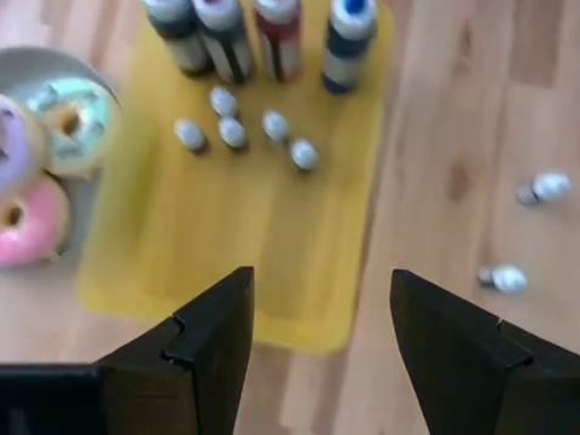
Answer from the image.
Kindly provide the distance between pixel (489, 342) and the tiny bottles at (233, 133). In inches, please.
Straight line: 10.3 inches.
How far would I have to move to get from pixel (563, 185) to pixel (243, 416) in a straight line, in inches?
About 11.8 inches apart.
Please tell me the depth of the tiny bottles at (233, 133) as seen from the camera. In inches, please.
Close to 11.9 inches.
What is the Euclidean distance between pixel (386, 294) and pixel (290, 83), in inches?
Straight line: 7.8 inches.
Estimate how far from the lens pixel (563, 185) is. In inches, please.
Somewhere near 11.1 inches.
